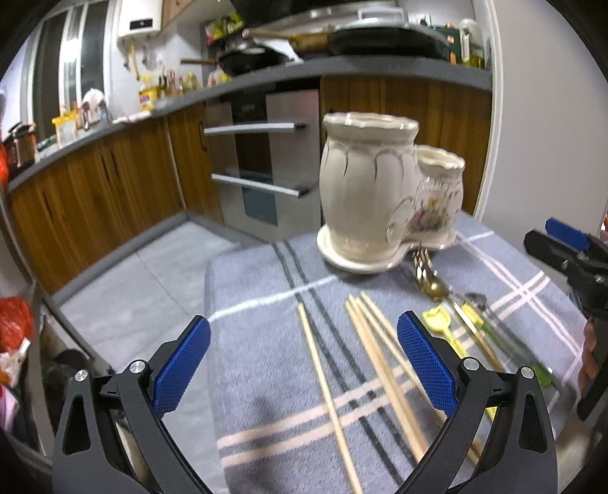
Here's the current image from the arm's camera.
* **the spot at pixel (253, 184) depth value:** 80.6 cm
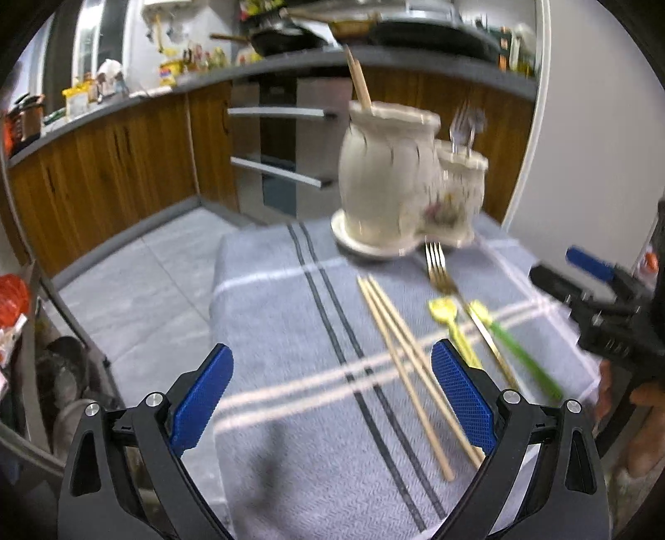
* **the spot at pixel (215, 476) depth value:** 40.3 cm
